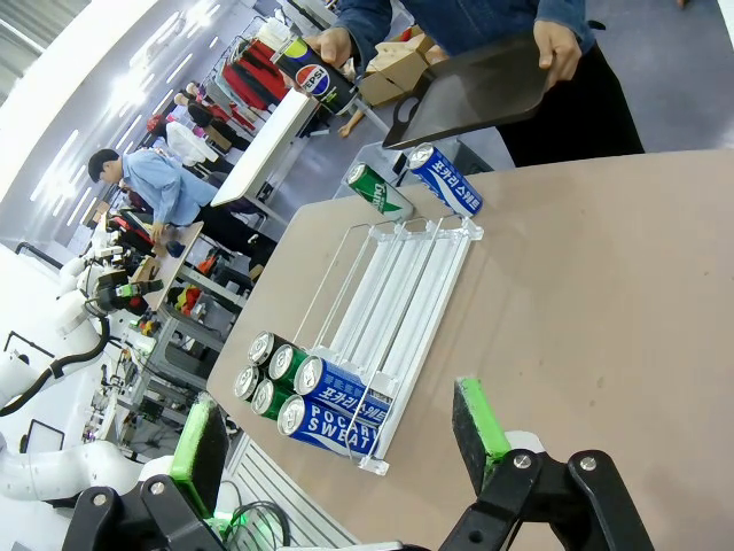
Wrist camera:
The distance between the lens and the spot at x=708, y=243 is 33.9 centimetres.
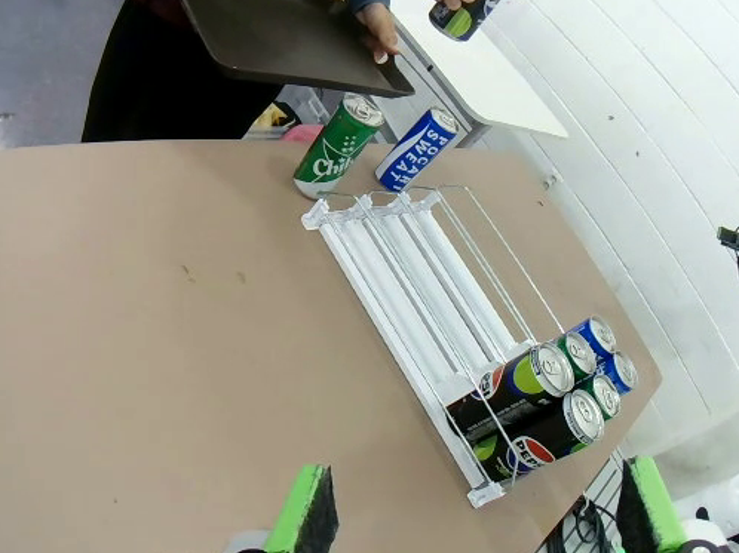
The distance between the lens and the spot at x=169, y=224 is 50.8 centimetres.
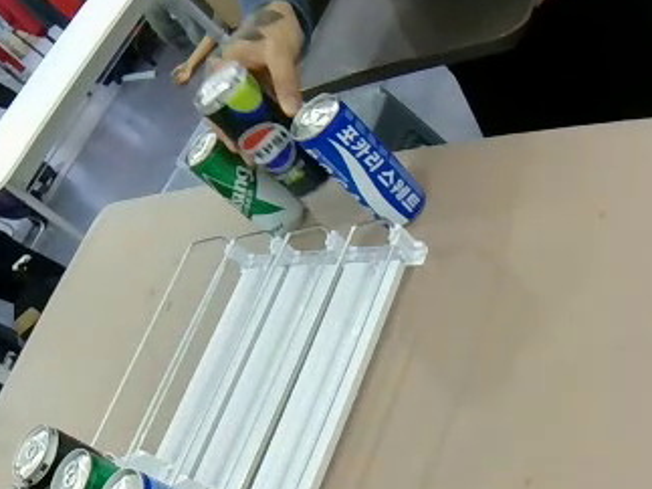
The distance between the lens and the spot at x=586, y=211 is 54.3 centimetres.
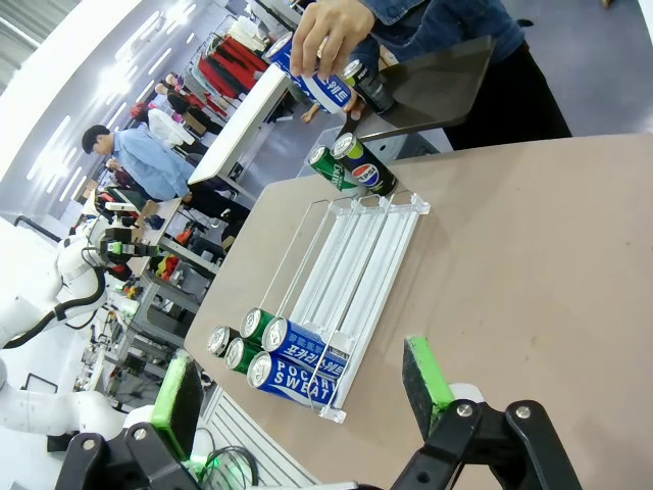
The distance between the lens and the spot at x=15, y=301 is 65.7 centimetres.
